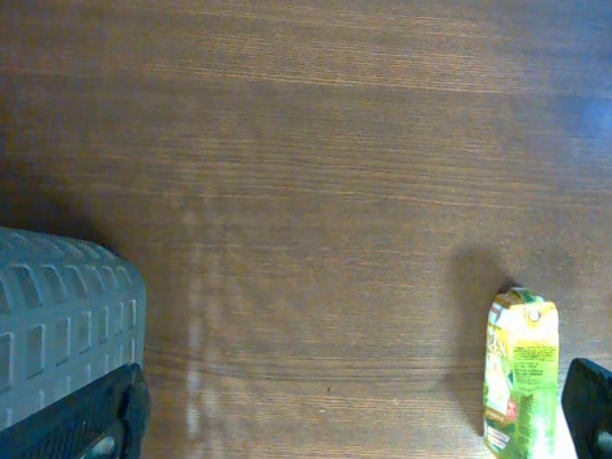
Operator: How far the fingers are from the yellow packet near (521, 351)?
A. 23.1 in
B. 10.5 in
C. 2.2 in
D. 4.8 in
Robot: B
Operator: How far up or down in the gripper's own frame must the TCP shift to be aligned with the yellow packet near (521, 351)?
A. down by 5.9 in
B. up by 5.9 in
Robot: A
